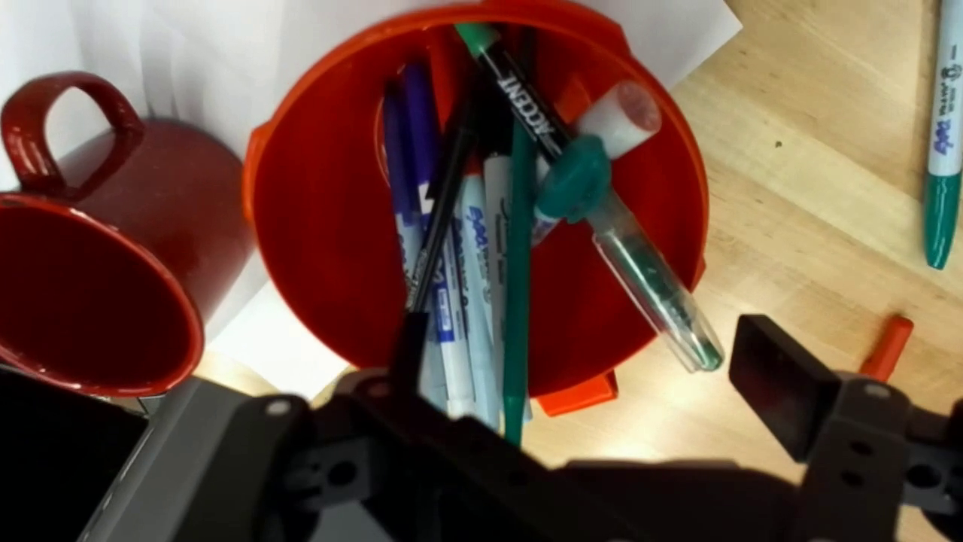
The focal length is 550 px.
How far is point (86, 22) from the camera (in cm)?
21.8
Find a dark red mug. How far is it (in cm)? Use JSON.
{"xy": [129, 239], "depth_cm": 18.0}
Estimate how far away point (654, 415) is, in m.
0.338
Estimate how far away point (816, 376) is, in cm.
12.4
